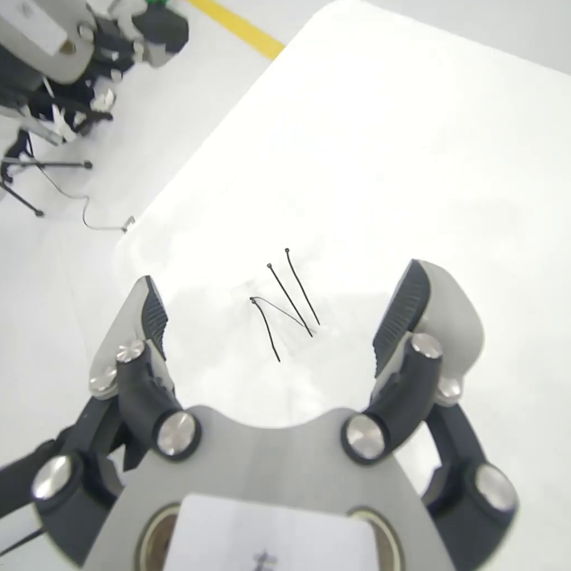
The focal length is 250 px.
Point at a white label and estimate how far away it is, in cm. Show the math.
Position in the image: (218, 533)
Edges: (174, 532), (373, 532)
Span in pixels = 373 - 174 = 199 px
Actual span ≈ 3.5 cm
Depth = focal length * actual span / span in pixels = 250 * 3.5 / 199 = 4.4 cm
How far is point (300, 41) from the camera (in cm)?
38.8
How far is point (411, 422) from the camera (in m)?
0.063
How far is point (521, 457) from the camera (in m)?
0.192
